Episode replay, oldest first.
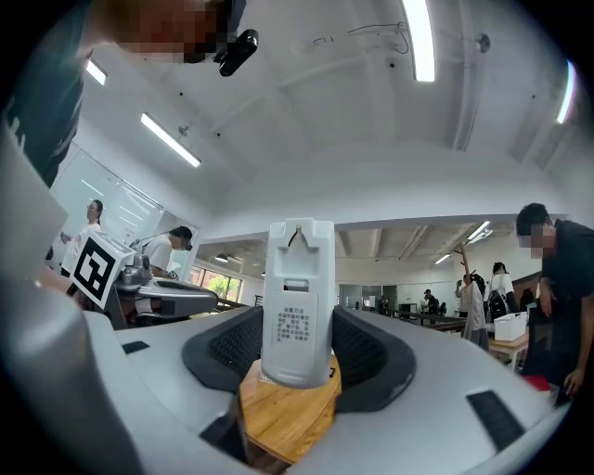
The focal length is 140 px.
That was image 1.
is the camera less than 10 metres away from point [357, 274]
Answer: Yes.
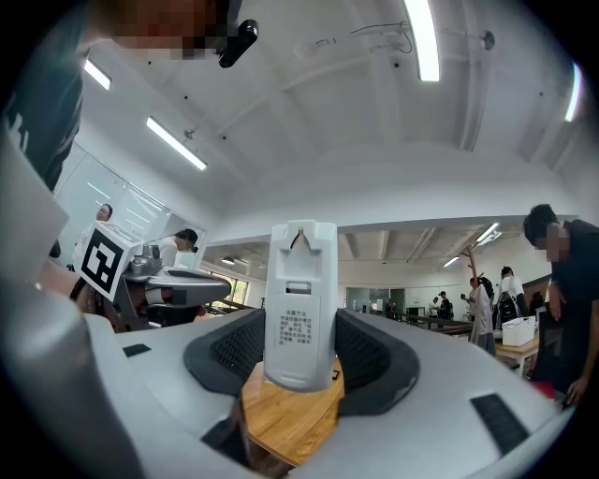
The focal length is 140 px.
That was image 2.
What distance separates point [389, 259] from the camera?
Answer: 6.34 metres.
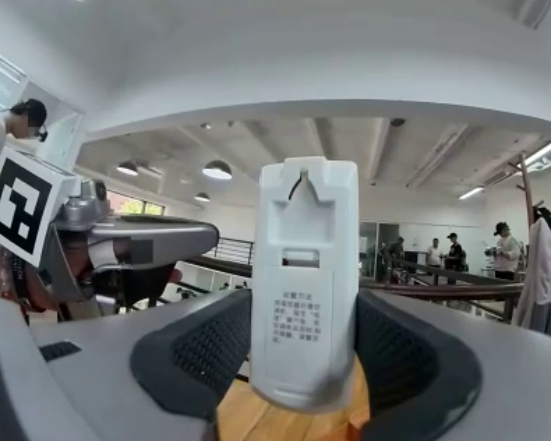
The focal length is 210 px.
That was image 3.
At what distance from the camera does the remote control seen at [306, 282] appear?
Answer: 0.10 metres.
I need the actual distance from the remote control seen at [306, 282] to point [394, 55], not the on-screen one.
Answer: 1.86 metres.
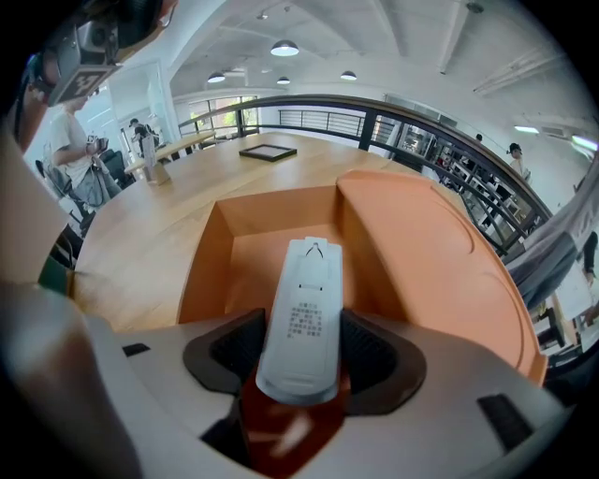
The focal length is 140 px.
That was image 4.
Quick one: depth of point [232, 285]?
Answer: 0.12 metres.
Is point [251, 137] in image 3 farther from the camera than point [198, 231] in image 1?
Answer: Yes.
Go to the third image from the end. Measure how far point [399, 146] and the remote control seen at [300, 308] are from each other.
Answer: 2.94 metres.
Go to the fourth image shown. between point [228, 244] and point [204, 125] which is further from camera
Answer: Point [204, 125].
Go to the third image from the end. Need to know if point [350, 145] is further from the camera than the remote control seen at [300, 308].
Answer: Yes.
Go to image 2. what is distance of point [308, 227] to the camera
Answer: 0.10 metres.
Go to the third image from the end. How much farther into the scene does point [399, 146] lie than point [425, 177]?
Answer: 0.36 metres.
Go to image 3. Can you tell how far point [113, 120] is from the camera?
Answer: 2.16 metres.
